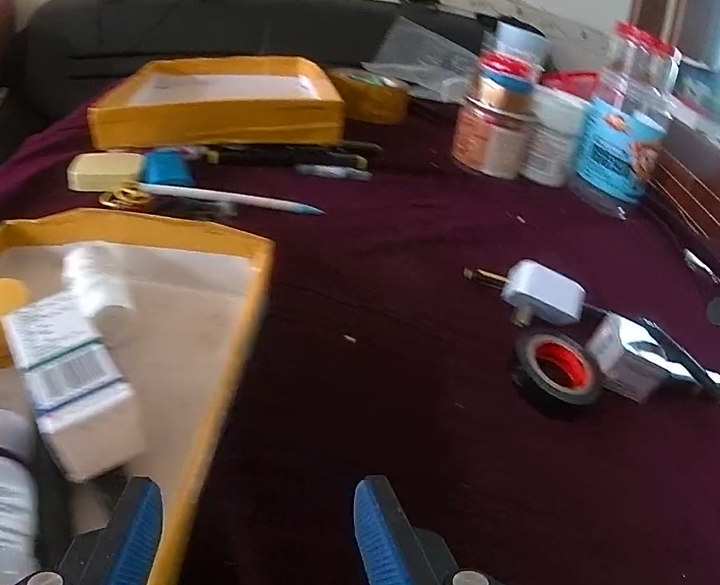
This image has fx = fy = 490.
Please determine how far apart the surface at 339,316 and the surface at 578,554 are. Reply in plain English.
It's about 189mm.
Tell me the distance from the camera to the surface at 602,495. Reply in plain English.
I'd say 228mm.
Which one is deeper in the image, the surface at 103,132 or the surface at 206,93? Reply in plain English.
The surface at 206,93 is the farther one.
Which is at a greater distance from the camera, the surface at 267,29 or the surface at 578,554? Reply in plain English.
The surface at 267,29, I'd say.
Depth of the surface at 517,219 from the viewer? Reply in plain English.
The depth is 466mm.
